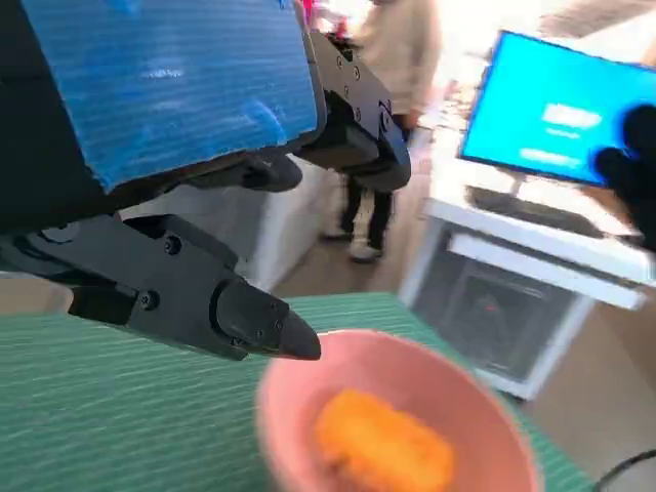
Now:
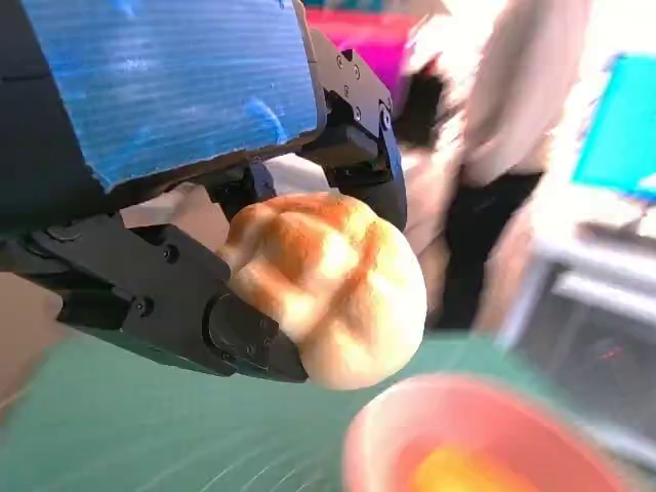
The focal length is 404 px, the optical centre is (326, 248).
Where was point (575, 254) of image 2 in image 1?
[465, 216]
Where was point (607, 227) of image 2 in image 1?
[492, 192]
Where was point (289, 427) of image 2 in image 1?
[212, 378]
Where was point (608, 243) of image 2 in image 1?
[493, 206]
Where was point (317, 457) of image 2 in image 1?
[241, 402]
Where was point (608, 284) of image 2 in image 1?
[492, 242]
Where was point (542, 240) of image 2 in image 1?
[440, 206]
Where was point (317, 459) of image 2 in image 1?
[241, 404]
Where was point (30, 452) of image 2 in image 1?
out of view
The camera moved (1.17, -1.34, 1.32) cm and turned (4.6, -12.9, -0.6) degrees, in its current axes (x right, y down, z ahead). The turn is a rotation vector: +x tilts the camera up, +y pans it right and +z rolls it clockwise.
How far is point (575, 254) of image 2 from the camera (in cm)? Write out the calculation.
Match in image 1: (465, 216)
Lens distortion: small
Without the rotation = (465, 216) rotated by (-4.6, 12.9, 0.6) degrees = (577, 249)
Shift in y = 249 - 254 = -5 px, too small to triangulate
Depth by eye ≈ 97.0 cm
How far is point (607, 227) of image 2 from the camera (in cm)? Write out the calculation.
Match in image 1: (492, 192)
Lens distortion: small
Without the rotation = (492, 192) rotated by (-4.6, 12.9, 0.6) degrees = (610, 222)
Shift in y = 222 - 227 = -5 px, too small to triangulate
Depth by eye ≈ 113.7 cm
